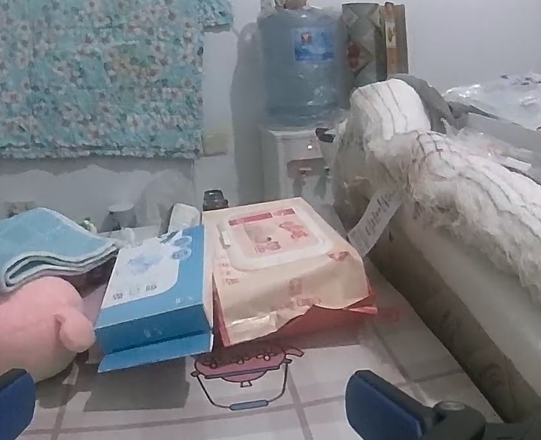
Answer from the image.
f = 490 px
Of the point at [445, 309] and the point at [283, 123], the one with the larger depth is the point at [283, 123].
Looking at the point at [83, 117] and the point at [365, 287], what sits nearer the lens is the point at [365, 287].
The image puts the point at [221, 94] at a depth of 1.65 meters.
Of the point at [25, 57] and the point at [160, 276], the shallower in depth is the point at [160, 276].
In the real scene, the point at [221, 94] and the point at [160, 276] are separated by 1.42 meters, point to point.
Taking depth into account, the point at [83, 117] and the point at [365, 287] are 1.46 meters apart.
